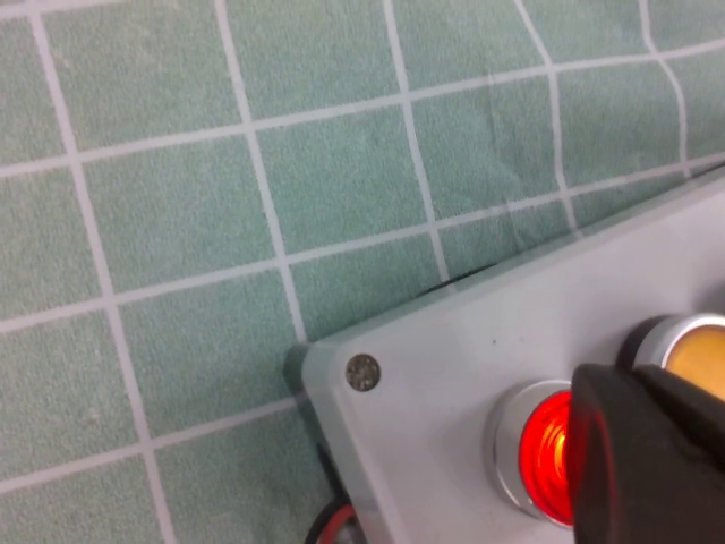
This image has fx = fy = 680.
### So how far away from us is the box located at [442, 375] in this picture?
12.8 centimeters.

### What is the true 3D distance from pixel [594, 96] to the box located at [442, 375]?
12.8 centimeters.

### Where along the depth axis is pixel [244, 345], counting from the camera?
18.4 centimeters.

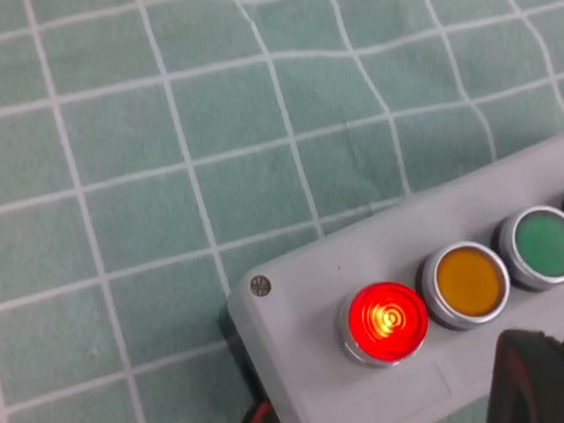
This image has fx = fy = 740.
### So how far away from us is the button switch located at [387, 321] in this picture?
22.1 centimeters.

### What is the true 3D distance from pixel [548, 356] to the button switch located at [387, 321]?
11.7 centimeters.

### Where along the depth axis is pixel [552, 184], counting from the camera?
26.5 centimeters.

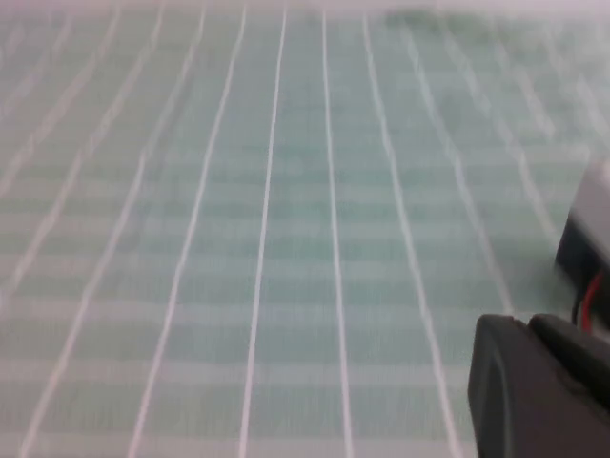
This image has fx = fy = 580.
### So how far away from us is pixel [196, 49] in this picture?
62.1 centimeters.

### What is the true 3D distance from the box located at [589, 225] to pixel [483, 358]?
24.3 centimeters.

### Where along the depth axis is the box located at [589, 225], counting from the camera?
31.6 centimeters.

